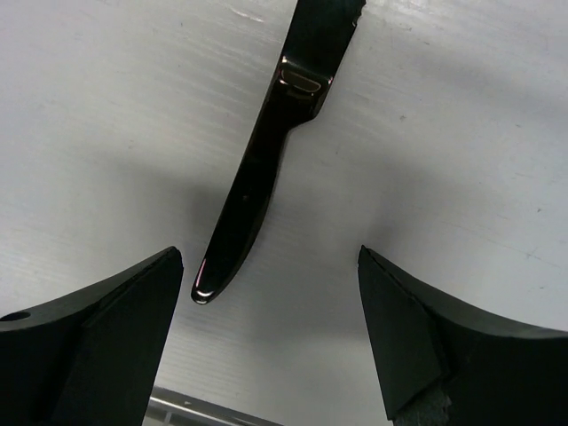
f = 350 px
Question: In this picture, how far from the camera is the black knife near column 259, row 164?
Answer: Approximately 13.0 centimetres.

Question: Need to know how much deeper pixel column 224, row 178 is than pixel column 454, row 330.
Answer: Approximately 7.1 centimetres.

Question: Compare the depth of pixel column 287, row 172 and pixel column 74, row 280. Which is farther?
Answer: Pixel column 74, row 280.

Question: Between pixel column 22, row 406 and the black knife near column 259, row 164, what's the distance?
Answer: Approximately 9.5 centimetres.

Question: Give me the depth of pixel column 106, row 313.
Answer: Approximately 8.5 centimetres.

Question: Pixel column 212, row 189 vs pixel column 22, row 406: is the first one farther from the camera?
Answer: Yes.

